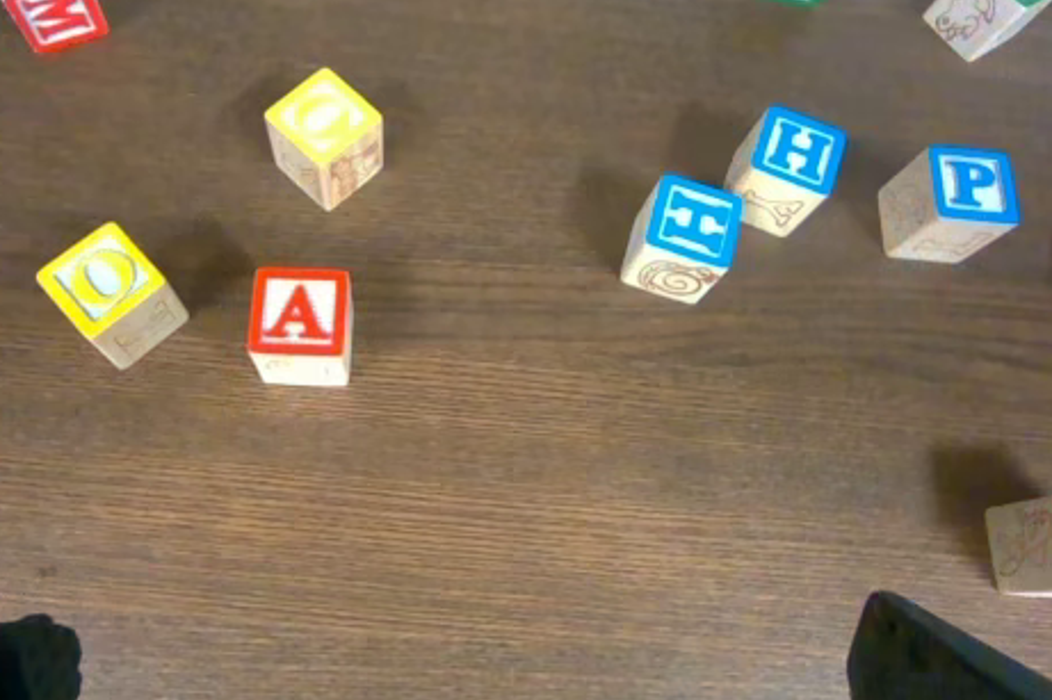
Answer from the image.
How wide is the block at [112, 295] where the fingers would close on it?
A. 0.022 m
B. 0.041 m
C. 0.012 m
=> B
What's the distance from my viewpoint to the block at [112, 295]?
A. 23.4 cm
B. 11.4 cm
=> A
